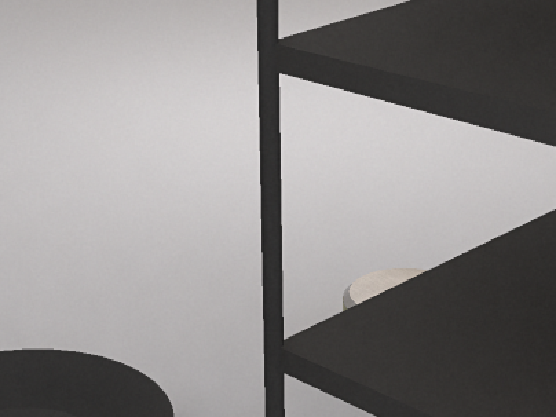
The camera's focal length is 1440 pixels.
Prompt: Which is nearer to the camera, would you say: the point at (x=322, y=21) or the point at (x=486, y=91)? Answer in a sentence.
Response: When the point at (x=322, y=21) and the point at (x=486, y=91) are compared by distance to the camera, the closer is the point at (x=486, y=91).

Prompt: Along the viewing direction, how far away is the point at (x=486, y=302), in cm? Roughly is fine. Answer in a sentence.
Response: From where the picture was taken, the point at (x=486, y=302) is about 68 centimetres away.

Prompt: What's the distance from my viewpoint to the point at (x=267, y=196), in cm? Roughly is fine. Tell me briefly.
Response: The depth of the point at (x=267, y=196) is 61 centimetres.

